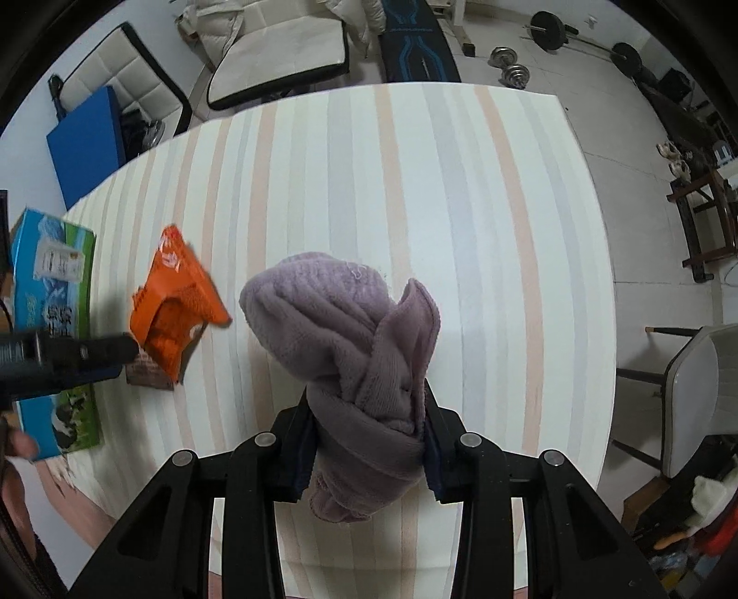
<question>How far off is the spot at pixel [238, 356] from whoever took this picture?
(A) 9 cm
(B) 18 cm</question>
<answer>B</answer>
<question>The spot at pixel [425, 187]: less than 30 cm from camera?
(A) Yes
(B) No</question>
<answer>A</answer>
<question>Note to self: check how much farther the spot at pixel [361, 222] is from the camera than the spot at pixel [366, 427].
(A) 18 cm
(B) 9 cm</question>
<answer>B</answer>
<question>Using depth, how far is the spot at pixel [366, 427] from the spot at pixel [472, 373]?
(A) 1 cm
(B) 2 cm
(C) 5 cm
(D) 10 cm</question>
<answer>D</answer>
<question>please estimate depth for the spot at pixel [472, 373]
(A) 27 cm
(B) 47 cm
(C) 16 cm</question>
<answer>C</answer>
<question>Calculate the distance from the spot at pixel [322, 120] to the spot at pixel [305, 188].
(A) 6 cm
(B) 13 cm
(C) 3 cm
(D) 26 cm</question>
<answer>A</answer>
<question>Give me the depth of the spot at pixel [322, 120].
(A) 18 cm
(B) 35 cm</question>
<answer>A</answer>
